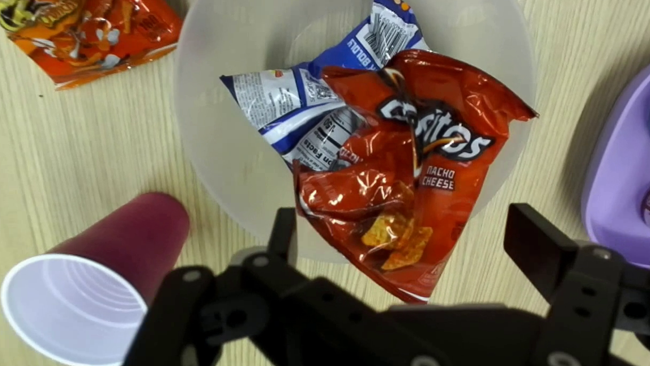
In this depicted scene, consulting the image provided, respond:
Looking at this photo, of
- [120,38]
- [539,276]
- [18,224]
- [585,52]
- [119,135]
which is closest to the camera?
[539,276]

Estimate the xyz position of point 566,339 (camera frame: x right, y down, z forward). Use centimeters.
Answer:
(4.7, 3.1, 7.6)

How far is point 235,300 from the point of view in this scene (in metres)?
0.113

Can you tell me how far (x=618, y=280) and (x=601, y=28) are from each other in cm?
24.9

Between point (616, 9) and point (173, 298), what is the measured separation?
13.09 inches

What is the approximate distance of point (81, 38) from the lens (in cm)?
25.4

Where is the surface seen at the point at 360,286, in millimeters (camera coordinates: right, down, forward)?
(34, 99, 375)

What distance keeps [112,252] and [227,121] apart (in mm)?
116

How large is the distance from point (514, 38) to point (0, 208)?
457 millimetres

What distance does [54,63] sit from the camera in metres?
0.267

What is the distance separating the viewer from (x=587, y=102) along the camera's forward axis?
298mm

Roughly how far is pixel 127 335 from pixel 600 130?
0.377 m

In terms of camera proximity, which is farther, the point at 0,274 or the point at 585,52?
the point at 0,274

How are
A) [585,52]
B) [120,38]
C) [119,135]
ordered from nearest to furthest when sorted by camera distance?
[120,38] → [585,52] → [119,135]

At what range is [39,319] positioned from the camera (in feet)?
0.815

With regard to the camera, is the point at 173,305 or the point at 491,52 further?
the point at 491,52

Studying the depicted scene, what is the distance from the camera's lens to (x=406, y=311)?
0.098m

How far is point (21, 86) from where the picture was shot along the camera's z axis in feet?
1.018

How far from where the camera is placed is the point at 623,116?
281mm

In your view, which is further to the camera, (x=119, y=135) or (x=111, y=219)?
(x=119, y=135)

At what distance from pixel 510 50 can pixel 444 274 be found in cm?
20.3

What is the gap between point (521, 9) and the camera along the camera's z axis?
274mm

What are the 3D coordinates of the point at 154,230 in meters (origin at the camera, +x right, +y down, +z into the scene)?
(-0.128, 0.036, 0.295)
